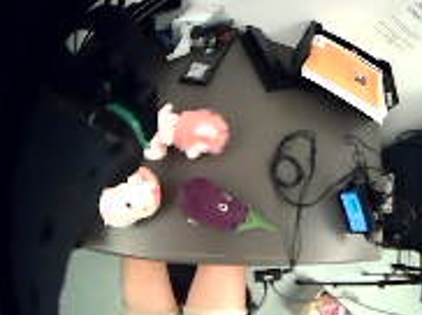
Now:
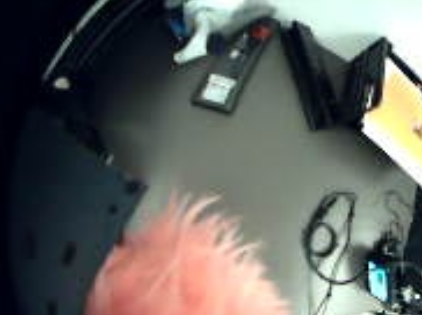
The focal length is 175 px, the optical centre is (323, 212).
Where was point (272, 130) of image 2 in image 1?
[237, 93]
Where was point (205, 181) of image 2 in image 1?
hidden
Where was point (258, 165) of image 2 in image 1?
[227, 114]
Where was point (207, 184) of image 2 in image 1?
hidden
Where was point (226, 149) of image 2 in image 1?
[203, 106]
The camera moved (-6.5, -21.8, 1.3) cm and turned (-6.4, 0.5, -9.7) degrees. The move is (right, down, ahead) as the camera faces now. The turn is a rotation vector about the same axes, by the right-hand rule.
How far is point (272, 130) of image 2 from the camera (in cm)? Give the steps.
In image 1: (237, 93)
Lens distortion: too large to triangulate
Depth by eye ≈ 30.5 cm
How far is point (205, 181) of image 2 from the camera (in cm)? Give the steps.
In image 1: hidden, so can't triangulate
Depth by eye ≈ 25.8 cm
